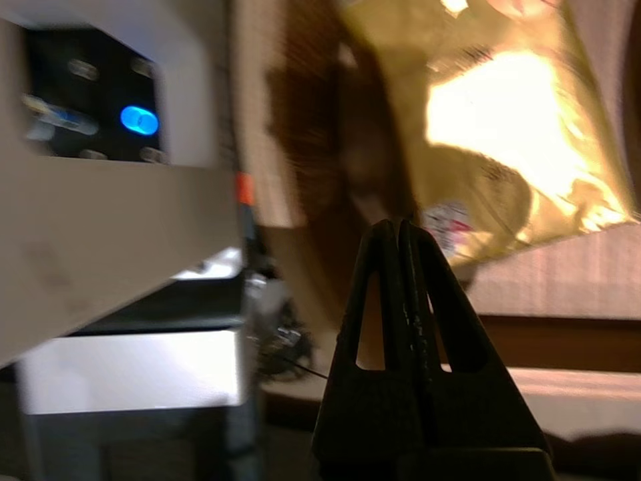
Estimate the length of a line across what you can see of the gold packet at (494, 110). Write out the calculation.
True size ≈ 8.4 cm
Endpoints: (401, 144), (592, 75)
Size in the image = sqrt((592 - 401)^2 + (144 - 75)^2) = 203 px
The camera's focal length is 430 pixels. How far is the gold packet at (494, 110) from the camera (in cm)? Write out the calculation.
Distance from the camera = focal length * true size / size in the image = 430 * 8.4 / 203 = 17.8 cm
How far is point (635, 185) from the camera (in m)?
0.24
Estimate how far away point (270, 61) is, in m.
0.16
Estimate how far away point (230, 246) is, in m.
0.24
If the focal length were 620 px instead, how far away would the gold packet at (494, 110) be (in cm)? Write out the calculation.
Distance from the camera = focal length * true size / size in the image = 620 * 8.4 / 203 = 25.7 cm
